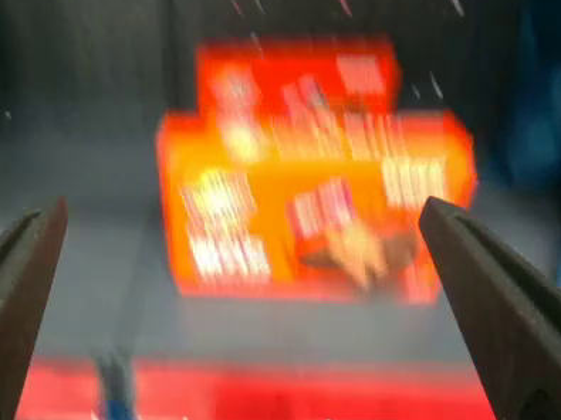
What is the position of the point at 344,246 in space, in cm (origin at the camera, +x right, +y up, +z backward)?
(3.9, -2.3, -30.0)

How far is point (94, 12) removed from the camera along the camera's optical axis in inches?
17.30

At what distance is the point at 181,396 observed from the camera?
0.275 meters

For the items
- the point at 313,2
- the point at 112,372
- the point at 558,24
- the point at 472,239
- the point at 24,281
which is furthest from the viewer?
the point at 313,2

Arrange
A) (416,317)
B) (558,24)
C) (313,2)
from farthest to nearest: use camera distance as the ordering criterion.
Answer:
(313,2)
(558,24)
(416,317)

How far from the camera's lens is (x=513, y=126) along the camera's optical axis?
437 millimetres

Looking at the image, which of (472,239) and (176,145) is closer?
(472,239)

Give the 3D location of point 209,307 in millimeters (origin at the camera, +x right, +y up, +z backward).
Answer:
(-48, -65, -306)

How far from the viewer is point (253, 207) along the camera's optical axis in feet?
0.925

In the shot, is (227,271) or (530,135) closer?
(227,271)

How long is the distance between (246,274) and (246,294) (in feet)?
0.054

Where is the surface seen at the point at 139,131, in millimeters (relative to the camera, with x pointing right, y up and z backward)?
(-159, 89, -509)

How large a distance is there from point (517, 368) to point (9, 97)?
1.775 ft

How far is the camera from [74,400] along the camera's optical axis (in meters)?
0.254

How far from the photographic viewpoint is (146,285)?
32.0 centimetres

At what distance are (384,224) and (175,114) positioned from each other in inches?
11.86

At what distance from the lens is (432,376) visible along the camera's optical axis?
0.277 m

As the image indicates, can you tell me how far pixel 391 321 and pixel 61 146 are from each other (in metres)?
0.377

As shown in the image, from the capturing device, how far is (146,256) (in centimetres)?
34.5

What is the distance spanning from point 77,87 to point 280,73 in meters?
0.227

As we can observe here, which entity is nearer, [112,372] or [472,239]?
[472,239]

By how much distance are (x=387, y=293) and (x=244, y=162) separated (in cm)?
13.5

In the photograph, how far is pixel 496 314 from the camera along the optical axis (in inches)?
3.73
